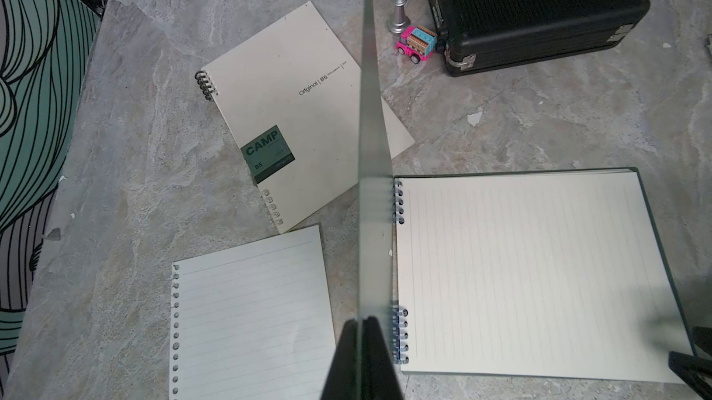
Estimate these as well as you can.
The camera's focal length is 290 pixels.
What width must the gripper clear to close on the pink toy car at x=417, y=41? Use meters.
0.046
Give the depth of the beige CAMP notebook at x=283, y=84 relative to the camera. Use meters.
0.400
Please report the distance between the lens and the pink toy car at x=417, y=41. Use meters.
0.363
